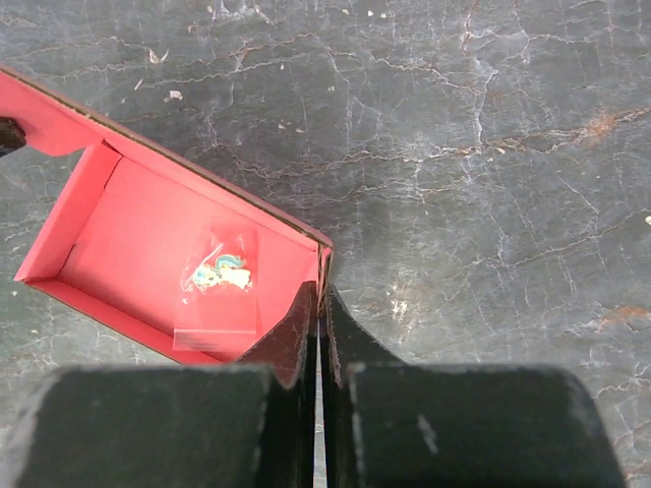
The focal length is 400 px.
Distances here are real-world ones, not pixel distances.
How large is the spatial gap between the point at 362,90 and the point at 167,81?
111 mm

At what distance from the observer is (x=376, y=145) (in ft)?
0.710

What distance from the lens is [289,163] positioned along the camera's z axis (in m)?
0.221

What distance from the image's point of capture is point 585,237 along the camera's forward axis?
209 millimetres

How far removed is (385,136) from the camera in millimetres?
216

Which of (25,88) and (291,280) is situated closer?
(25,88)

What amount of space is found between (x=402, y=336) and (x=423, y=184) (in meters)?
0.084

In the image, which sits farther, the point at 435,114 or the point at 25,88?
the point at 435,114

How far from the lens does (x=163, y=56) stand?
22.5cm

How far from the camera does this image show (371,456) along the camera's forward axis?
3.1 cm

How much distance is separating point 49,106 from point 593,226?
0.258 m

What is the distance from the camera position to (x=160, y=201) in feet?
0.706

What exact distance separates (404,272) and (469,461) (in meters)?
0.191

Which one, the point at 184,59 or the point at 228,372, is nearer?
the point at 228,372

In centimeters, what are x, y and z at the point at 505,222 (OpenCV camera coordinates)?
(9.7, -1.2, 21.2)

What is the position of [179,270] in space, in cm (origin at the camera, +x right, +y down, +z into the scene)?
(-7.9, 1.4, 21.7)

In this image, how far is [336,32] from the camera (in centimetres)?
21.6
